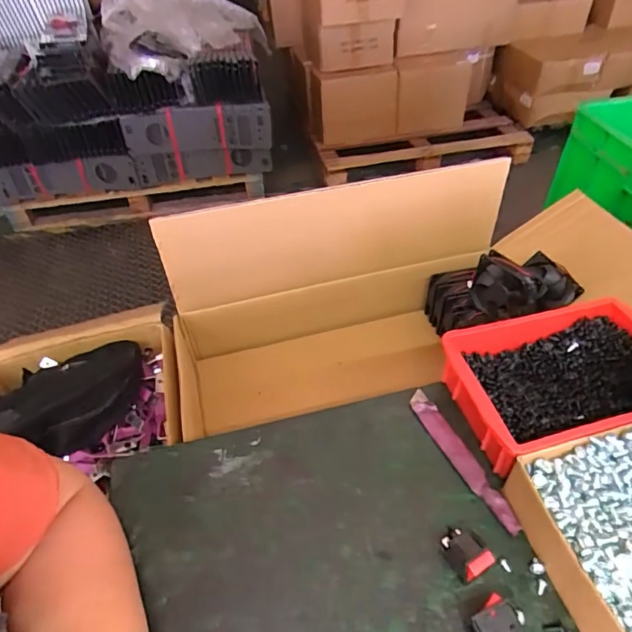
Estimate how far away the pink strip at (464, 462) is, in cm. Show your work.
Edge pixels: (413, 394), (518, 534)
Real size ~ 15.5 cm
Size in the image = sqrt((518 - 413)**2 + (534 - 394)**2) = 175 px
Focal length ~ 480 px
Distance = focal length * real size / size in the image = 480 * 15.5 / 175 = 42.5 cm
